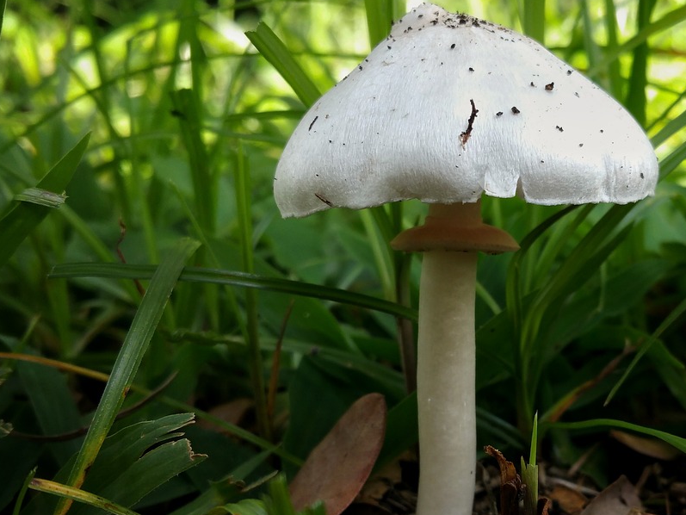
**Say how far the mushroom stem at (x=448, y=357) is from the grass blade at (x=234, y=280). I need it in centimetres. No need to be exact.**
5 centimetres

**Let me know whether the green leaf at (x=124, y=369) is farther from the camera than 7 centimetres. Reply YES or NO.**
YES

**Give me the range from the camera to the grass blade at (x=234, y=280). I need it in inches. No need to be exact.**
7 inches

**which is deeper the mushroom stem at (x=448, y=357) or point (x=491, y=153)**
the mushroom stem at (x=448, y=357)

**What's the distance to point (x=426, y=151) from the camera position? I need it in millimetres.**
151 millimetres

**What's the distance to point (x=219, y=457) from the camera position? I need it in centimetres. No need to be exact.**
21 centimetres

